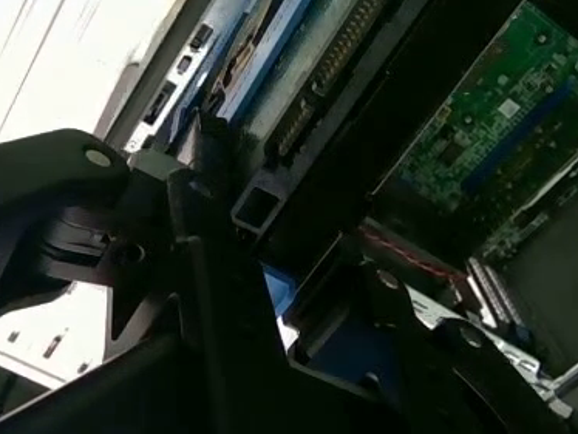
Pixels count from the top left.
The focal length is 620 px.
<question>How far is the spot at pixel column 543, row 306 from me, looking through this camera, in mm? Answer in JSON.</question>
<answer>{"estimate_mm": 491}</answer>
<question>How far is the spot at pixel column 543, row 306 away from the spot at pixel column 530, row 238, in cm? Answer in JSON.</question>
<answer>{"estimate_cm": 7.8}</answer>
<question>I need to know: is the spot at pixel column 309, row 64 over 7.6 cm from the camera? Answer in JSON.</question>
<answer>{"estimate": true}</answer>
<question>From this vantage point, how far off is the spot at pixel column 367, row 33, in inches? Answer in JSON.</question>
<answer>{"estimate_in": 4.7}</answer>
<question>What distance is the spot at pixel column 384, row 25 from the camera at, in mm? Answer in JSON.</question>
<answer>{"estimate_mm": 117}</answer>
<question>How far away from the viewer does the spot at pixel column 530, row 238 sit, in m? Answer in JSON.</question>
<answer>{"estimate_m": 0.549}</answer>
